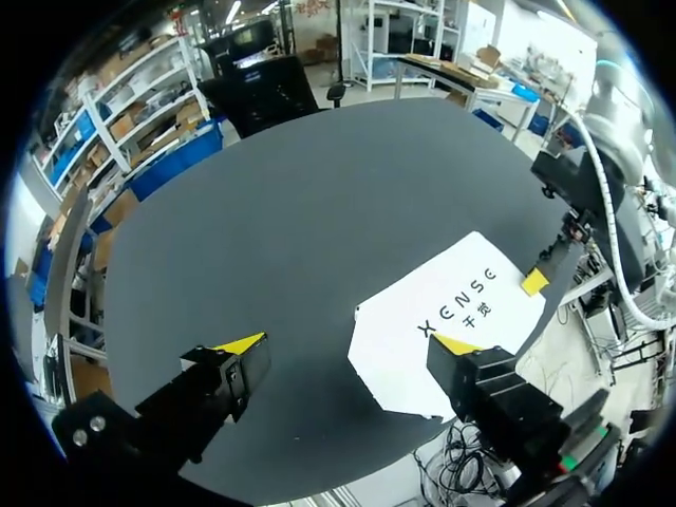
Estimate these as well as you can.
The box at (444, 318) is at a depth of 9.6 inches.
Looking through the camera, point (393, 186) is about 14.4 inches away.
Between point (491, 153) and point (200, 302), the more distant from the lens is point (491, 153).
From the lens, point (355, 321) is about 9.9 inches away.
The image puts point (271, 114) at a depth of 31.0 inches.
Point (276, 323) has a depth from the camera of 10.3 inches.
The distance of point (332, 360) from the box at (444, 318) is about 5.6 inches.
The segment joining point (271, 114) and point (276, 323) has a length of 36.7 inches.
